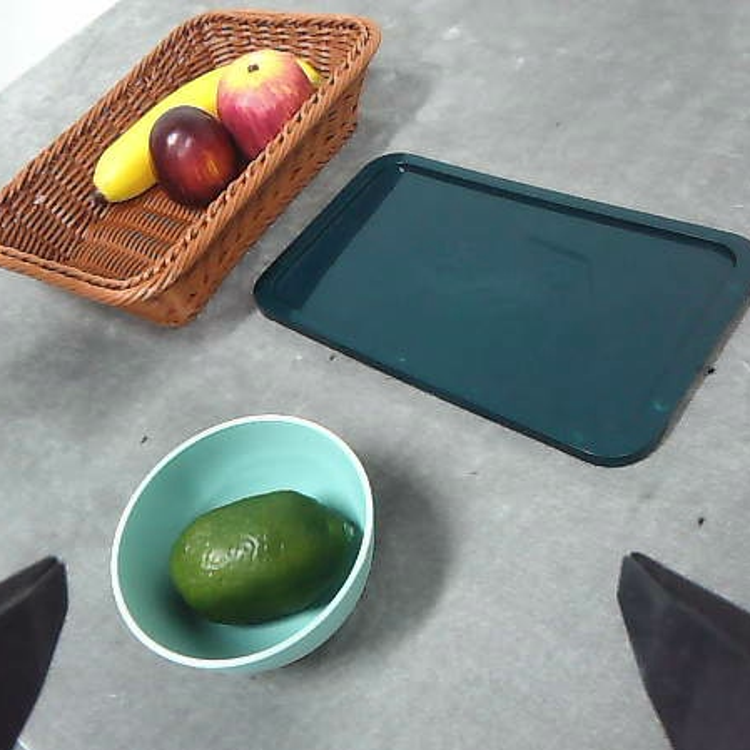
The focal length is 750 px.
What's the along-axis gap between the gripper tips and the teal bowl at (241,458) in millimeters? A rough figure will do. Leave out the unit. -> 235
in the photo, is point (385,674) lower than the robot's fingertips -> yes
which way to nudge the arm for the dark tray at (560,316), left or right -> right
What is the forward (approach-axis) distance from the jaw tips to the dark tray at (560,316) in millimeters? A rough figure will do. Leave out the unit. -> 304
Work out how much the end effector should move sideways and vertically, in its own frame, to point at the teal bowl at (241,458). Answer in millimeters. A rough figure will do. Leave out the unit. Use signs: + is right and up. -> [-51, -92]
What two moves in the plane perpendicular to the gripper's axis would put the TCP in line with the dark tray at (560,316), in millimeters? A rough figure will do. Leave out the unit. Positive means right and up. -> [121, -37]
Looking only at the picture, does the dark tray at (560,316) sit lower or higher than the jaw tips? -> higher
